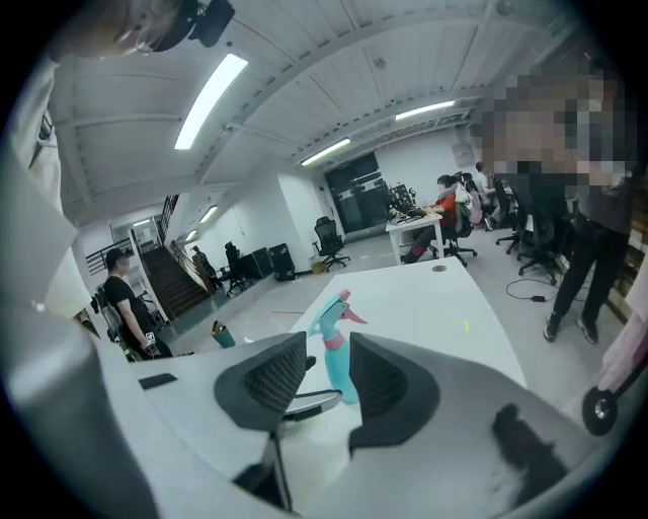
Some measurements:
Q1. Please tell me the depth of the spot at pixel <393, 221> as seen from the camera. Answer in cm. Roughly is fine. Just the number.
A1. 172

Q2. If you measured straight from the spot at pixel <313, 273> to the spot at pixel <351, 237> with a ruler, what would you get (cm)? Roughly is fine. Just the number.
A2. 250

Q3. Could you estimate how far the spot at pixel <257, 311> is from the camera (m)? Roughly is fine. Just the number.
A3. 2.65

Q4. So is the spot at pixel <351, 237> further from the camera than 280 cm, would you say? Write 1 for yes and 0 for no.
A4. 1

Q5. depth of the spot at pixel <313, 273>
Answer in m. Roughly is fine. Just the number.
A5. 3.65

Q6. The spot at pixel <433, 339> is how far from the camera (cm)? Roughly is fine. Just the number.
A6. 29

